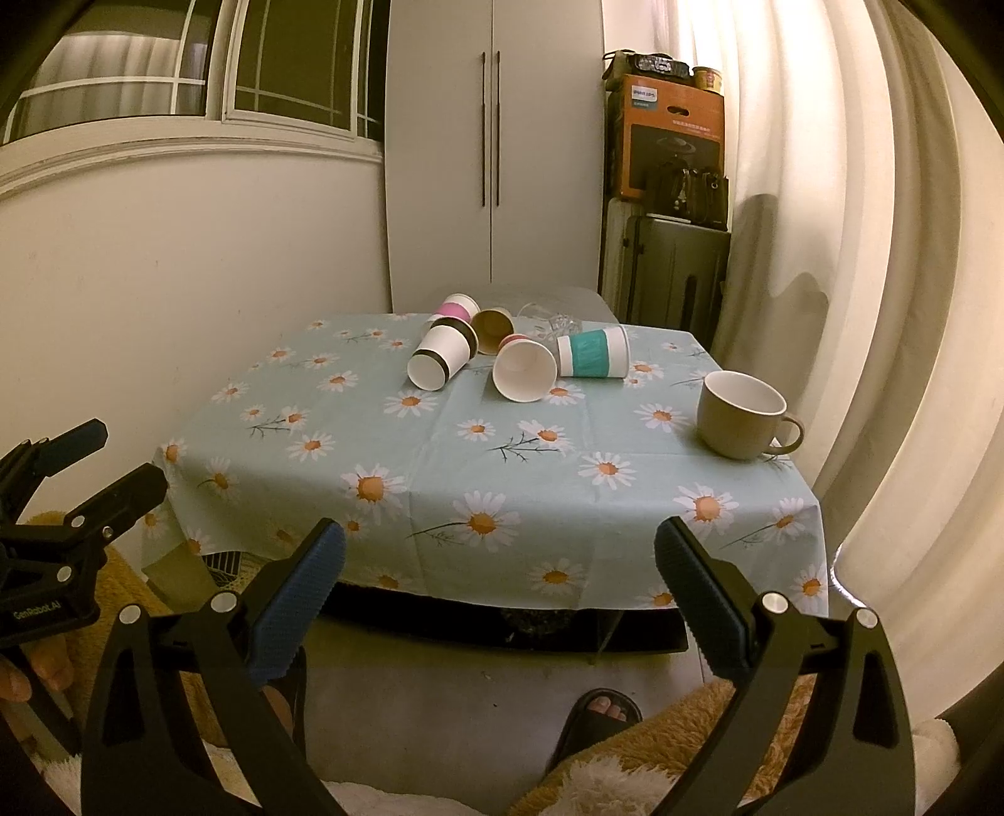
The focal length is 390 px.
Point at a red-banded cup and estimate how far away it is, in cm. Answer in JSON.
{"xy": [524, 371], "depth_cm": 44.6}
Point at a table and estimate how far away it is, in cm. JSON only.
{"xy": [438, 452], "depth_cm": 37.6}
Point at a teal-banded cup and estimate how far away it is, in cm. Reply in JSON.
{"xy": [593, 352], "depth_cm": 48.0}
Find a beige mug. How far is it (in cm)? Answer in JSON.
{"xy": [743, 413], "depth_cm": 31.9}
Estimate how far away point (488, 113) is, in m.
1.315
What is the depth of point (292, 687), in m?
0.443
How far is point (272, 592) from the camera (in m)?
0.069
